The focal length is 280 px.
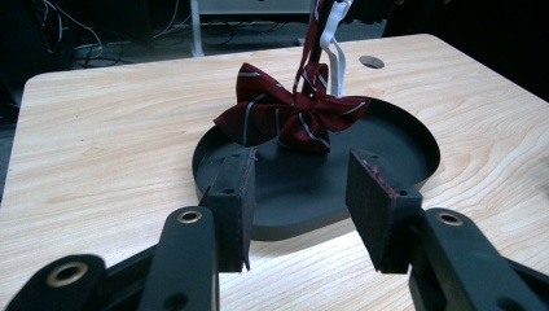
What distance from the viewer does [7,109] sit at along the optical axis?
3.463 feet

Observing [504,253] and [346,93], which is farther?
[346,93]

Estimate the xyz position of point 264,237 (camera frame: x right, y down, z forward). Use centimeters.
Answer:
(-0.9, 7.5, 25.9)

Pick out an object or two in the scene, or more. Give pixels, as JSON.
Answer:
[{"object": "white plastic hanger hook", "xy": [334, 55]}]

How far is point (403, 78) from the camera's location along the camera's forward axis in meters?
0.510

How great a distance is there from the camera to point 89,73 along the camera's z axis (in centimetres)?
41.1

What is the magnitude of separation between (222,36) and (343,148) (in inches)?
72.08

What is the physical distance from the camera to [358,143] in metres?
0.369

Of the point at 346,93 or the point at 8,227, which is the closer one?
the point at 8,227

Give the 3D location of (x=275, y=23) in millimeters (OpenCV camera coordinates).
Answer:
(2, -1029, 2187)

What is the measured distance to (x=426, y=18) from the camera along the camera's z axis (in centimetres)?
128.4

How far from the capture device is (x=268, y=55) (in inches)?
20.08

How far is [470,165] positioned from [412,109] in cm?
12.1

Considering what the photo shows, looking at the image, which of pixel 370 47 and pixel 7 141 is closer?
pixel 370 47

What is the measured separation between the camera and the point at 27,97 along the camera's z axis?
36.0 centimetres

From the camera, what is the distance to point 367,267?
258 millimetres

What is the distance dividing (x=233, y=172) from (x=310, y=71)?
19.3 centimetres

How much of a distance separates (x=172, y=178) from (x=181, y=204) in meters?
0.036
